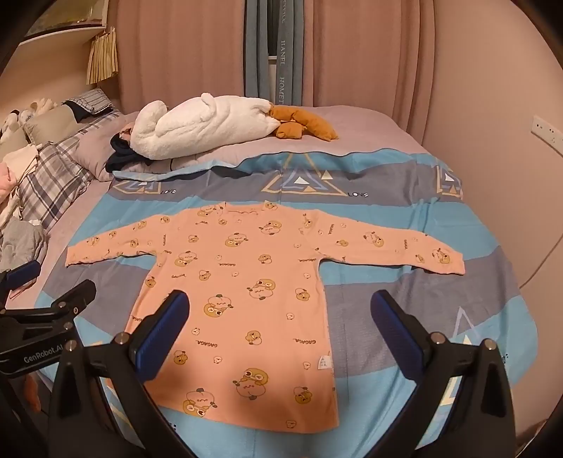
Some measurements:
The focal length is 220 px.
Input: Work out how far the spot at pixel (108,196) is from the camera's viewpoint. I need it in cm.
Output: 61.6 centimetres
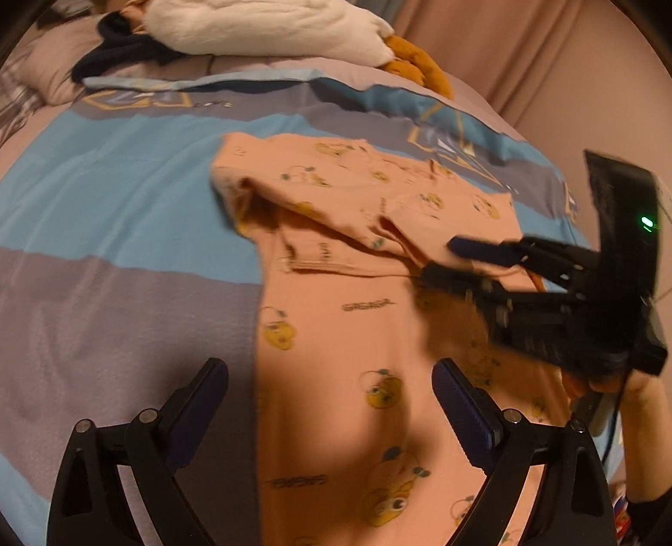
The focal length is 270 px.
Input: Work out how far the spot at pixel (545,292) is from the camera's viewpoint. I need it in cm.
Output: 11.4 centimetres
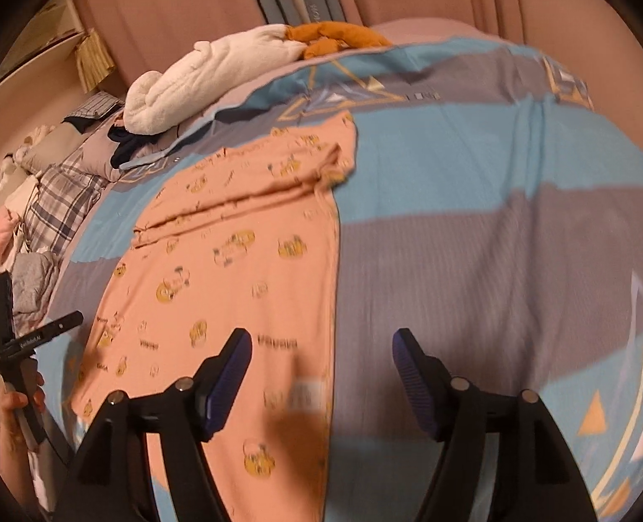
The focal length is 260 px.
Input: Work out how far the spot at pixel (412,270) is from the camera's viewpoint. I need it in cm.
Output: 17.0 centimetres
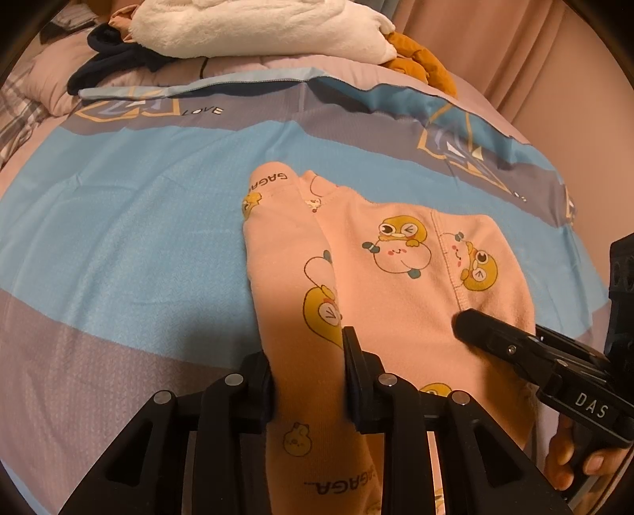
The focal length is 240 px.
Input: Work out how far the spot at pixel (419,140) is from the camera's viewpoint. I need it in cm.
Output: 31.7 centimetres
